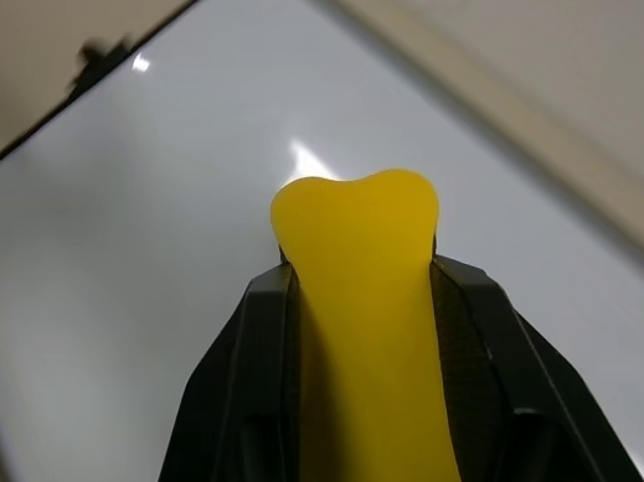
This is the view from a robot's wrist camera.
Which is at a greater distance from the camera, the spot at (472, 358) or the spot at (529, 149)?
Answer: It's the spot at (529, 149).
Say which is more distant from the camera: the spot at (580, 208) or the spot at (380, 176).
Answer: Looks like the spot at (580, 208).
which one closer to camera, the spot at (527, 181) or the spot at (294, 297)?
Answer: The spot at (294, 297) is closer.
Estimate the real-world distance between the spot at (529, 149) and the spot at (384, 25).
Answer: Looks like 2.8 inches.
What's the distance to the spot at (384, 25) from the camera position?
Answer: About 7.3 inches from the camera.
